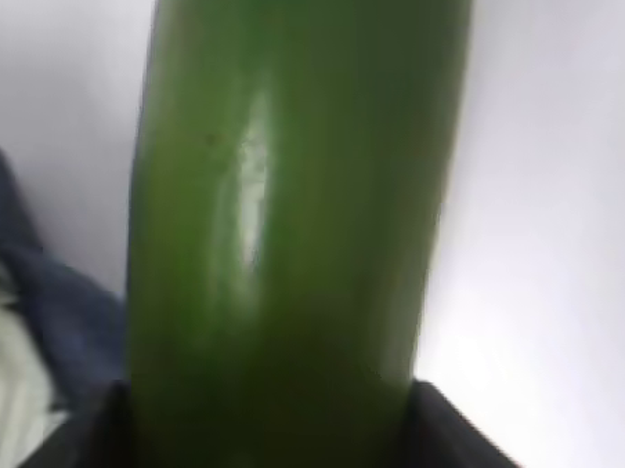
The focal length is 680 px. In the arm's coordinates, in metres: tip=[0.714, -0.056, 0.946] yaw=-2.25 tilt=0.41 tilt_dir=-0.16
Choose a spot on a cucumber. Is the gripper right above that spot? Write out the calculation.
Cucumber: at (285, 298)
Spot straight below the gripper: (261, 430)
Gap right in the picture ≈ 0.008 m
Gap up in the picture ≈ 0.026 m
Picture right, in the arm's axes = (cos(yaw), sin(yaw)) = (cos(-2.25), sin(-2.25)) = (-0.628, -0.778)
Picture up, in the arm's axes = (-sin(yaw), cos(yaw)) = (0.778, -0.628)
Move = gap right * picture right + gap up * picture up = 0.008 * (-0.628, -0.778) + 0.026 * (0.778, -0.628) = (0.015, -0.023) m
New position = tip + move = (0.714, -0.056) + (0.015, -0.023) = (0.729, -0.079) m
Distance to move = sqrt(0.015^2 + (-0.023)^2) = 0.027 m
Lined up (within 0.02 m)? 0.027 >= 0.02, so no
